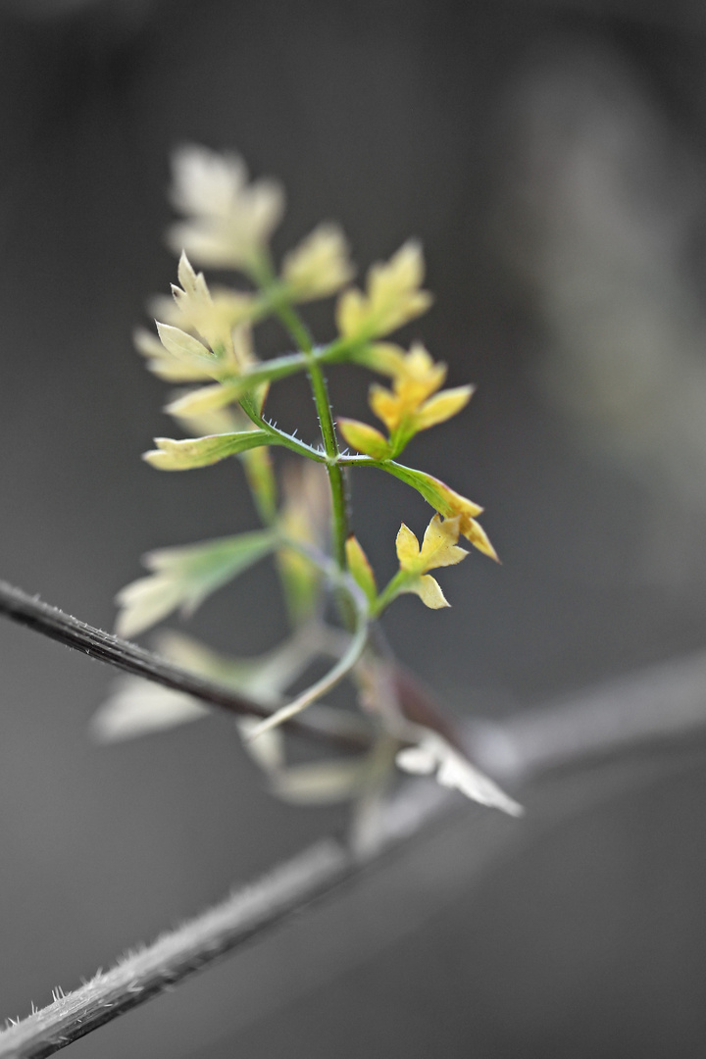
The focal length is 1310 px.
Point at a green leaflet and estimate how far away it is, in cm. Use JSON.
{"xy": [187, 579], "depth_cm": 10.6}
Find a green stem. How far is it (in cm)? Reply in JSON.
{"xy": [321, 404], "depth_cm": 8.7}
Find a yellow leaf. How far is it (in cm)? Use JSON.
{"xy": [385, 296], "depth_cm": 9.6}
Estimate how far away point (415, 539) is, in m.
0.086
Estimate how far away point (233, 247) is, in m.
0.119
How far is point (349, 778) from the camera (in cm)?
12.1
